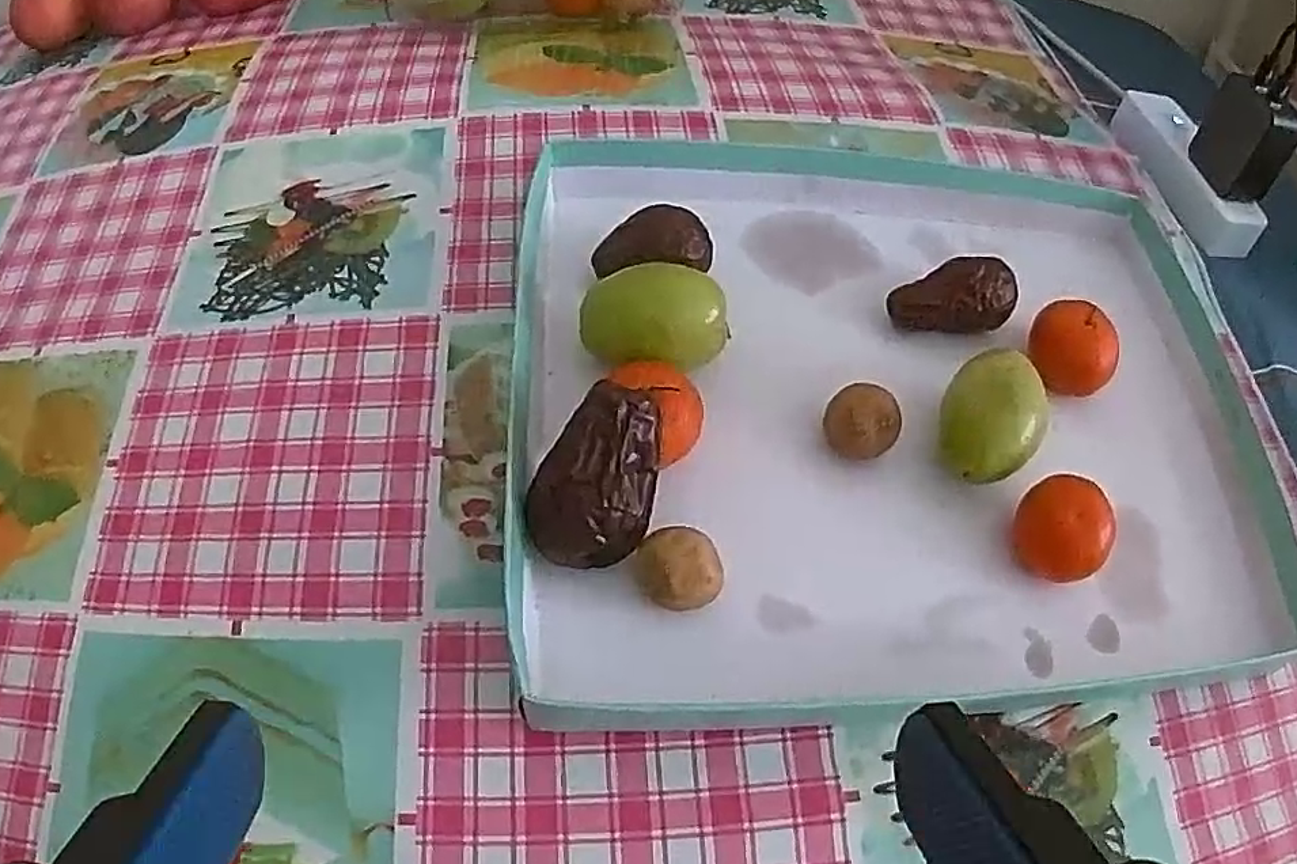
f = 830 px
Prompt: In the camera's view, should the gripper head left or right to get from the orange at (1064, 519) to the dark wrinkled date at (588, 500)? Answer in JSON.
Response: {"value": "left"}

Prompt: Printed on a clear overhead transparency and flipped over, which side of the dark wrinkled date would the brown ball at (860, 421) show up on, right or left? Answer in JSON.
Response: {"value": "left"}

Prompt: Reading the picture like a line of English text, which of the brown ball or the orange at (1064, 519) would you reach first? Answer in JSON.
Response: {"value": "the brown ball"}

